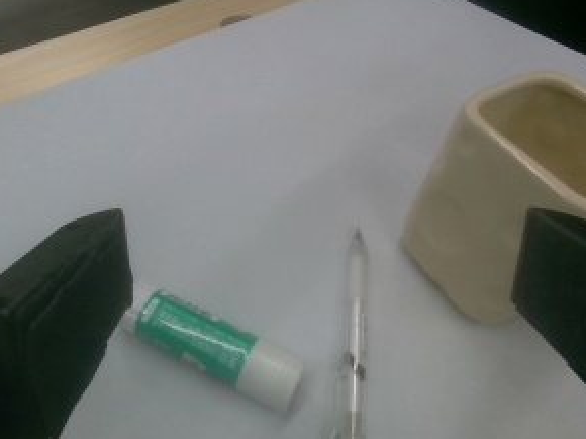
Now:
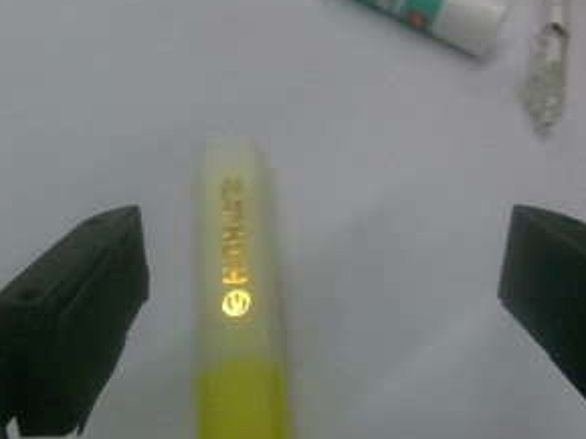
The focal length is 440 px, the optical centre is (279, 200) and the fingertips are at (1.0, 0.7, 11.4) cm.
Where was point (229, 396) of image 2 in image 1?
out of view
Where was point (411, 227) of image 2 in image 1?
out of view
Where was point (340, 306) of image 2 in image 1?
out of view
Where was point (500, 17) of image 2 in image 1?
[296, 381]
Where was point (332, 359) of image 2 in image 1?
out of view
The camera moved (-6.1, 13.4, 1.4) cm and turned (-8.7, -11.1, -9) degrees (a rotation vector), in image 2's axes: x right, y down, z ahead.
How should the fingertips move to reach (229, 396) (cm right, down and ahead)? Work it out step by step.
Match in image 1: out of view, so can't triangulate
Estimated depth ≈ 11.4 cm
Right of the camera = (x - centre x) × depth / focal length = (229 - 279) × 11.4 / 440 = -1.3 cm
Down from the camera = (y - centre y) × depth / focal length = (396 - 200) × 11.4 / 440 = 5.1 cm
From the fingertips = (right, down, depth) - fingertips = (-1.3, 5.1, 11.4) - (1.0, 0.7, 11.4) = (-2.3, 4.4, 0.0) cm
Between the fingers? no
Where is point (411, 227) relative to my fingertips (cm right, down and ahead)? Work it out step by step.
Match in image 1: out of view, so can't triangulate
Estimated depth ≈ 15.9 cm
Right of the camera = (x - centre x) × depth / focal length = (411 - 279) × 15.9 / 440 = 4.8 cm
Down from the camera = (y - centre y) × depth / focal length = (227 - 200) × 15.9 / 440 = 1.0 cm
From the fingertips = (right, down, depth) - fingertips = (4.8, 1.0, 15.9) - (1.0, 0.7, 11.4) = (3.8, 0.3, 4.5) cm
Between the fingers? no
